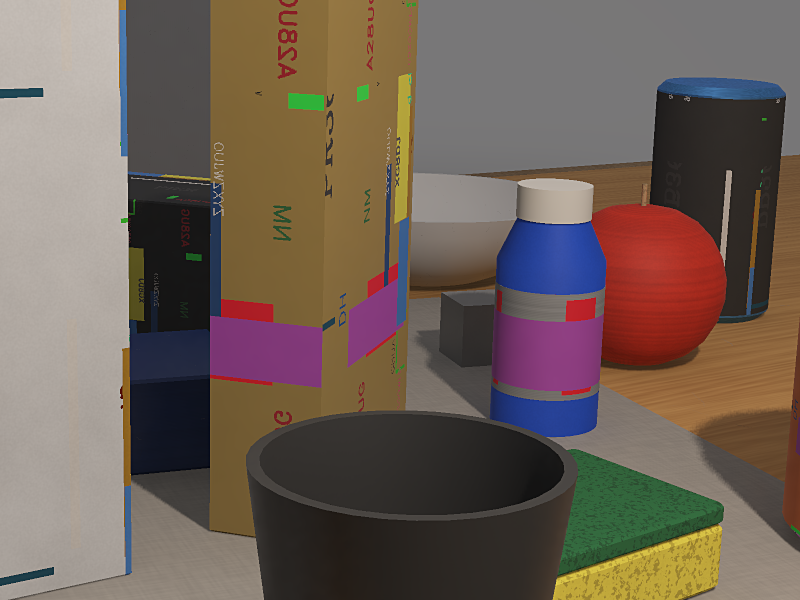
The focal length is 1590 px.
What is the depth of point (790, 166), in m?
1.395
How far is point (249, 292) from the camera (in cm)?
49.7
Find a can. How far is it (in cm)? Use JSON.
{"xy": [724, 175], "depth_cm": 80.4}
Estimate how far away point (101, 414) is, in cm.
46.7
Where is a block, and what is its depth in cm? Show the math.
Pixel: (467, 327)
Edges: (465, 366), (468, 291)
Apparent size = √((468 - 465)² + (366 - 291)²) = 75 px
True size ≈ 3.6 cm
Depth = focal length · true size / apparent size = 1590 · 3.6 / 75 = 76.3 cm
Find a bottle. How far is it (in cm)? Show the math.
Pixel: (549, 312)
Edges: (494, 305), (603, 310)
Apparent size = √((603 - 494)² + (310 - 305)²) = 109 px
True size ≈ 4.3 cm
Depth = focal length · true size / apparent size = 1590 · 4.3 / 109 = 62.7 cm
